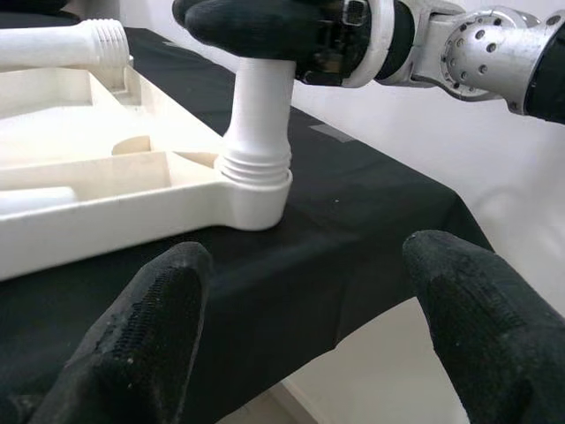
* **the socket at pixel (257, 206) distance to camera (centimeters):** 26.7
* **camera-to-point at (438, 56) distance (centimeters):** 24.0
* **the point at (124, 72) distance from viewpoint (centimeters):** 47.1
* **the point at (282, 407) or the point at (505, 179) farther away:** point at (282, 407)
